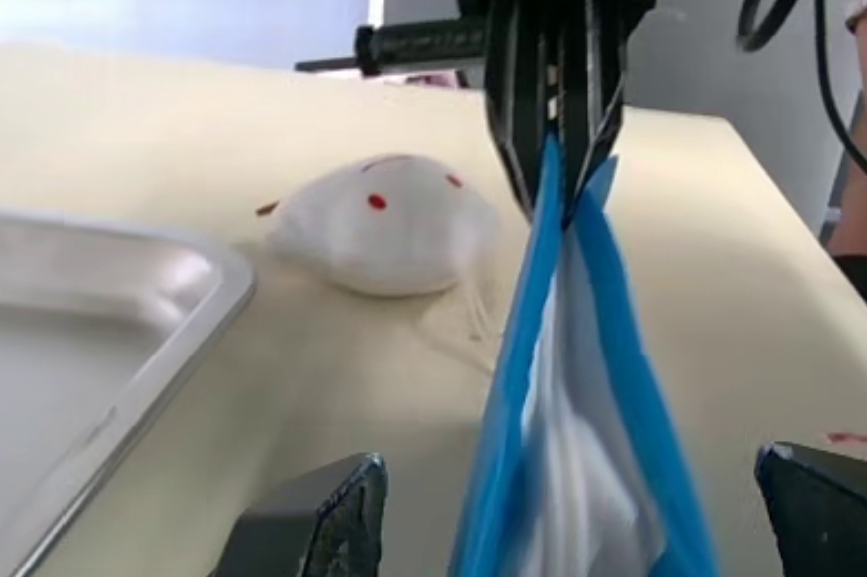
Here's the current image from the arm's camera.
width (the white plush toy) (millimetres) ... 53
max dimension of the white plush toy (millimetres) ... 87
